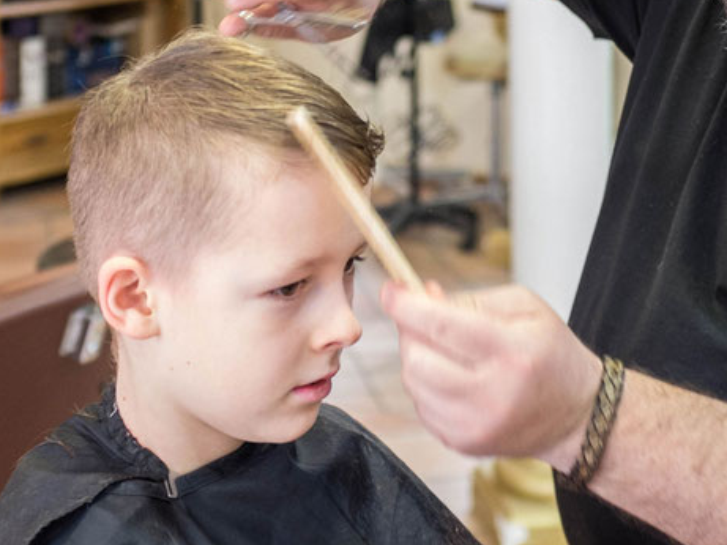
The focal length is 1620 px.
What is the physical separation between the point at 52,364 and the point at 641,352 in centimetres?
96

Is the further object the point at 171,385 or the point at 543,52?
the point at 543,52

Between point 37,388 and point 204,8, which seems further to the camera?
point 204,8

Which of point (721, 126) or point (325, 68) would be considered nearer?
point (721, 126)

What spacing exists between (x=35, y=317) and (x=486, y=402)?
1.20 metres

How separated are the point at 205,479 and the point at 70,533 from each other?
0.42 ft

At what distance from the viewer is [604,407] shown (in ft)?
3.45

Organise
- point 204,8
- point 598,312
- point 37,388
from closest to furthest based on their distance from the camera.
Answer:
point 598,312 < point 37,388 < point 204,8

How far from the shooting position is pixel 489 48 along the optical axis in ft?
19.0

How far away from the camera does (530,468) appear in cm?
322

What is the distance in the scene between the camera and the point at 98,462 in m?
1.33

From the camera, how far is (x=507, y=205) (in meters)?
5.97

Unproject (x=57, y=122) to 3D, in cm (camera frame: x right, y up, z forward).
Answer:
(-116, 57, 623)

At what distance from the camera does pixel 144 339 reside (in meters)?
1.26

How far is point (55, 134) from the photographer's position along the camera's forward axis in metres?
6.23

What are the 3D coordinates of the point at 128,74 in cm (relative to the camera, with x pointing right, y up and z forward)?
(-18, 15, 125)

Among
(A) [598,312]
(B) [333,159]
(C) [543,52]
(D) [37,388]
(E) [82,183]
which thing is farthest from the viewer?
(C) [543,52]

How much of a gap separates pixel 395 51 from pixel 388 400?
5.56 feet

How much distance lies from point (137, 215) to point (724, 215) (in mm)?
489

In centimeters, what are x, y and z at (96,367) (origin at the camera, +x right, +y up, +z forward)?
(-36, -13, 219)

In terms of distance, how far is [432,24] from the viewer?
17.1 feet

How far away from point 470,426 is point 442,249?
4585mm

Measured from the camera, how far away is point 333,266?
3.97ft
